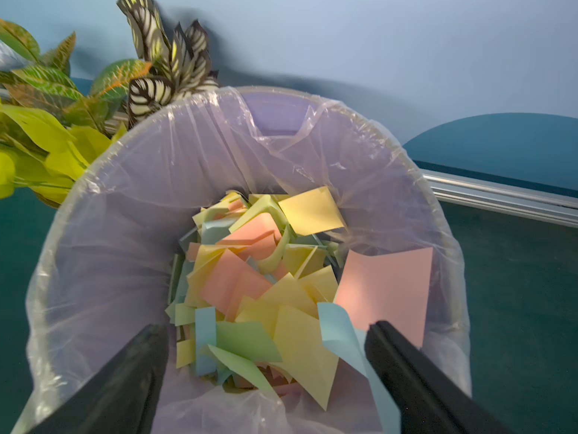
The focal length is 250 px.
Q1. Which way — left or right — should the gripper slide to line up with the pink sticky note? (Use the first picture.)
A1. right

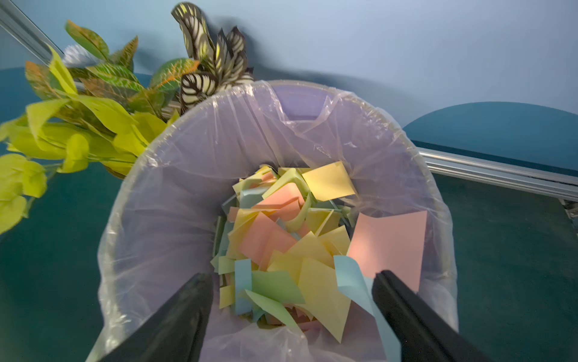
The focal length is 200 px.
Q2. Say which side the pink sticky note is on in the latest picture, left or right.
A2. right

